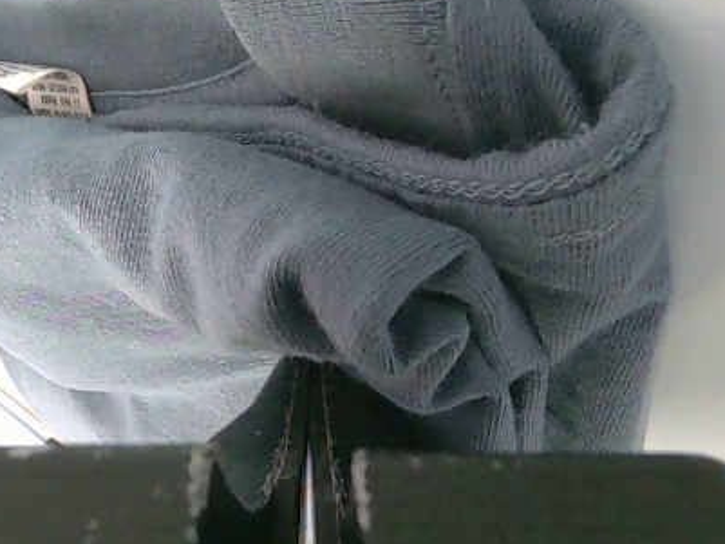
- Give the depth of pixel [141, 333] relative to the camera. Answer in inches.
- roughly 5.5in
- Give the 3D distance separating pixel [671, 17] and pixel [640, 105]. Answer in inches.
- roughly 0.4in
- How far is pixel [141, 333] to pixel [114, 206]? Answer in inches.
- roughly 1.5in
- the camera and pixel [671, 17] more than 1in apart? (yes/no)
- yes
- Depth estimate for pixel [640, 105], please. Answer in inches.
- roughly 3.0in
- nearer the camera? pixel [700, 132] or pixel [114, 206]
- pixel [700, 132]
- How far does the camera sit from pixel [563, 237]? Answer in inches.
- roughly 3.3in
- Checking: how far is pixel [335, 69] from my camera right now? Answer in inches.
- roughly 3.6in
